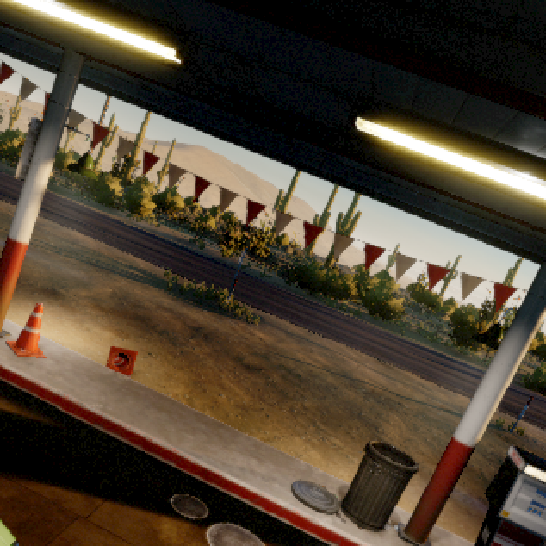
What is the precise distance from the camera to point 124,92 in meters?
9.50

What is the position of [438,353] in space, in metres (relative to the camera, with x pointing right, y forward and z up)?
(7.24, 24.54, -3.74)

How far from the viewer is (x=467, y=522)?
8.24 metres

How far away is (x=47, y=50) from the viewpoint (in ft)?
31.9

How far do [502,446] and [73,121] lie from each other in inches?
449

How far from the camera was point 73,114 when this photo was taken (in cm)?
962

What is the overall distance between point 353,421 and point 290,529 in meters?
4.77

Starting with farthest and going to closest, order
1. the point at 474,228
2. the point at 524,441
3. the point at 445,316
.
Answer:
the point at 445,316
the point at 524,441
the point at 474,228

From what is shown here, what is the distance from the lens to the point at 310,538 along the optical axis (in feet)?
19.6

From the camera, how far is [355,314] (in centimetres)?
2693

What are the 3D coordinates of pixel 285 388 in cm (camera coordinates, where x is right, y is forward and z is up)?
(22, 1091, -238)

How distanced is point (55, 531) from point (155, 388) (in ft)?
13.2

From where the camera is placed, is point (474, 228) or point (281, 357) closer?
point (474, 228)

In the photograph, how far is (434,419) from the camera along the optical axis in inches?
504

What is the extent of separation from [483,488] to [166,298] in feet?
28.1

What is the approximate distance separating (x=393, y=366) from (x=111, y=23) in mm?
13657

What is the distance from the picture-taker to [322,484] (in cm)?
703

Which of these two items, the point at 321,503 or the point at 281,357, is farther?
the point at 281,357

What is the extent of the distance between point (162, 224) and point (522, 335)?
30.8 metres

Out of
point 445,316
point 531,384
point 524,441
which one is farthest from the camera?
point 445,316

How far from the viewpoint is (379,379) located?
571 inches

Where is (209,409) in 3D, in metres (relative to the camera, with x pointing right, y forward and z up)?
(-1.02, 8.48, -2.19)

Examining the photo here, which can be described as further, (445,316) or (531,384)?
(445,316)
